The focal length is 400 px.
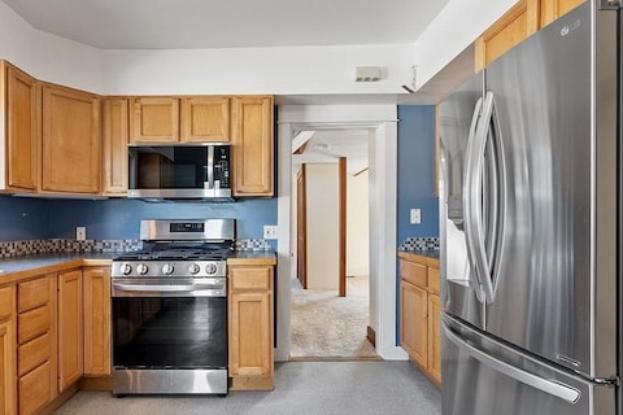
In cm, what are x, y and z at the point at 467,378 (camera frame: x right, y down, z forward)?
(65, 73, 172)

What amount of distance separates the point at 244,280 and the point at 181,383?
0.79 metres

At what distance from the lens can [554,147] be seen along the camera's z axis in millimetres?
1283

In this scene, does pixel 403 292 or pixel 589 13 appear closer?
pixel 589 13

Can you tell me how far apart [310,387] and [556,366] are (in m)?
1.80

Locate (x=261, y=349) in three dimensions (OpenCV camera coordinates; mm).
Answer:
(-342, 961, 2609)

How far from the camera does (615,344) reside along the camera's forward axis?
1147 millimetres

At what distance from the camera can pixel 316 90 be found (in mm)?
3035

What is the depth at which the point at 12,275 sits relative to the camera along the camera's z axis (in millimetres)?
1815

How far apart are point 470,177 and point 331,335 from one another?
2.82m

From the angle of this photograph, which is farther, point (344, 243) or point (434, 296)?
point (344, 243)

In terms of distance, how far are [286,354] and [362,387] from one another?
714 millimetres

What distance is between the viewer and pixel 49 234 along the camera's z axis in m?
3.06

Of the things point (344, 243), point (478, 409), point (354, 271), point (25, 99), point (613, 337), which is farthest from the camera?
point (354, 271)

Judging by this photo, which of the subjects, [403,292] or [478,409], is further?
[403,292]

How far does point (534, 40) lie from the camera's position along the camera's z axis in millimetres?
1377

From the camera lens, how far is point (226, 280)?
258cm

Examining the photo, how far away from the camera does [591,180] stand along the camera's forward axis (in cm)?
118

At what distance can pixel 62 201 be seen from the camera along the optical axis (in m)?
3.09

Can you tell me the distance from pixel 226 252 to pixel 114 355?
103cm

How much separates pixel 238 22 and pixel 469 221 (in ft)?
6.56

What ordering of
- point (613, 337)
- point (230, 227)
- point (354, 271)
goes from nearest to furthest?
point (613, 337) → point (230, 227) → point (354, 271)

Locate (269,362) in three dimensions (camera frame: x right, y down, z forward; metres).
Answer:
(-0.29, 1.05, 2.61)
